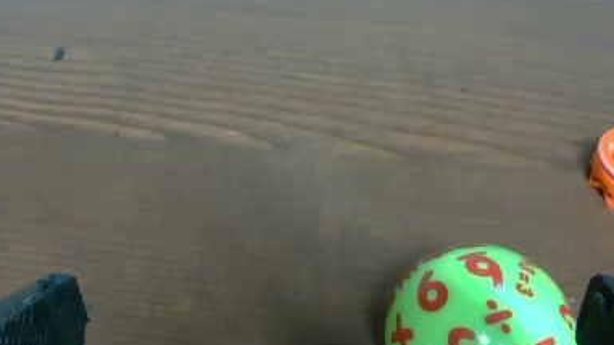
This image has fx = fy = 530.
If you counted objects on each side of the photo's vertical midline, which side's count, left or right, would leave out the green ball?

left

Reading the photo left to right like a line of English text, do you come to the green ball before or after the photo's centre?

after

